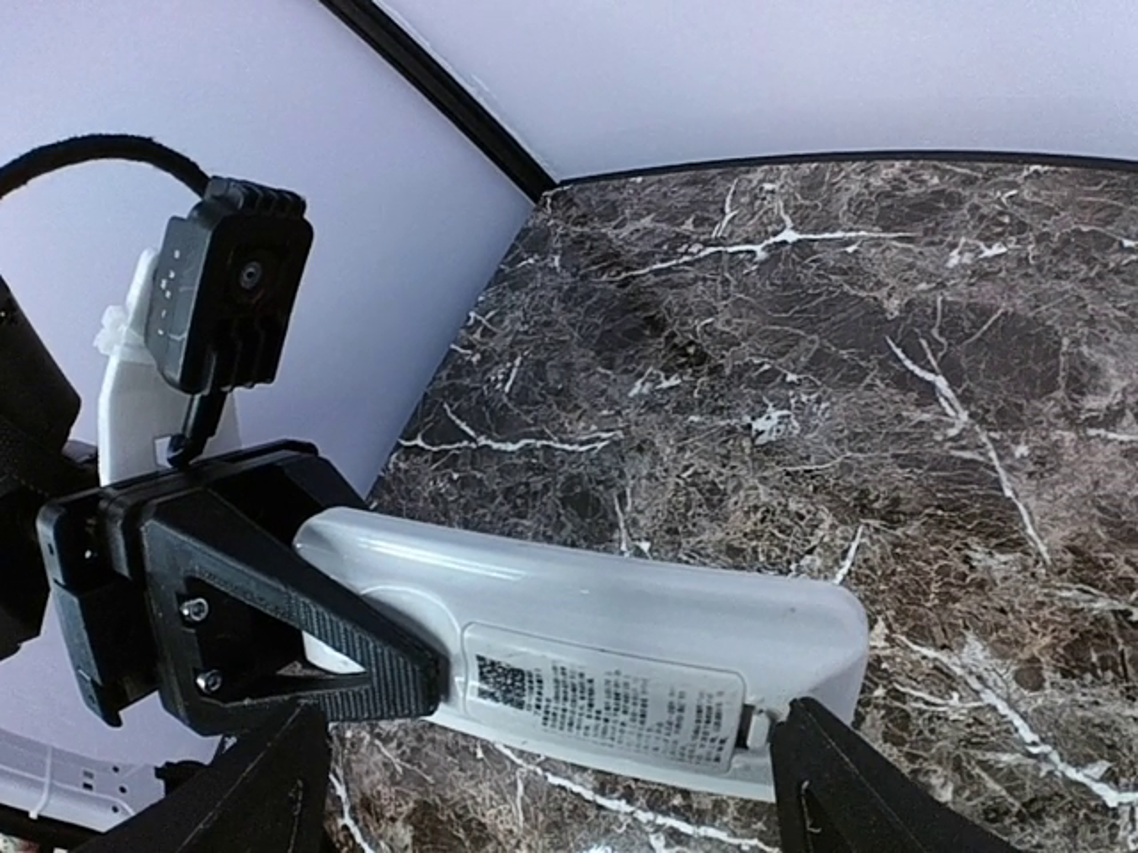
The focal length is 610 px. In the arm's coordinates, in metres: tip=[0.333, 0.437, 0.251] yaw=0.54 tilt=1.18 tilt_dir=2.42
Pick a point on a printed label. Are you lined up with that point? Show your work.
Printed label: at (605, 690)
Going straight down, the gripper lands at: (614, 745)
Error right in the picture ~ 0.003 m
Error up in the picture ~ 0.010 m
Picture right, in the arm's axes = (cos(yaw), sin(yaw)) = (cos(0.54), sin(0.54)) = (0.858, 0.514)
Picture up, in the arm's axes = (-sin(yaw), cos(yaw)) = (-0.514, 0.858)
Move = error right * picture right + error up * picture up = 0.003 * (0.858, 0.514) + 0.010 * (-0.514, 0.858) = (-0.003, 0.010) m
Goal = tip + move = (0.333, 0.437) + (-0.003, 0.010) = (0.330, 0.447) m
Length of the move = sqrt((-0.003)**2 + 0.010**2) = 0.010 m
Lined up (within 0.02 m)? 0.010 < 0.02, so yes
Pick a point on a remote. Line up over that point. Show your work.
Remote: at (587, 622)
Going straight down, the gripper lands at: (614, 745)
Error right in the picture ~ 0.003 m
Error up in the picture ~ 0.022 m
Picture right, in the arm's axes = (cos(yaw), sin(yaw)) = (cos(0.54), sin(0.54)) = (0.858, 0.514)
Picture up, in the arm's axes = (-sin(yaw), cos(yaw)) = (-0.514, 0.858)
Move = error right * picture right + error up * picture up = 0.003 * (0.858, 0.514) + 0.022 * (-0.514, 0.858) = (-0.009, 0.020) m
Goal = tip + move = (0.333, 0.437) + (-0.009, 0.020) = (0.324, 0.457) m
Length of the move = sqrt((-0.009)**2 + 0.020**2) = 0.022 m
Already lined up (within 0.02 m)? 0.022 >= 0.02, so no
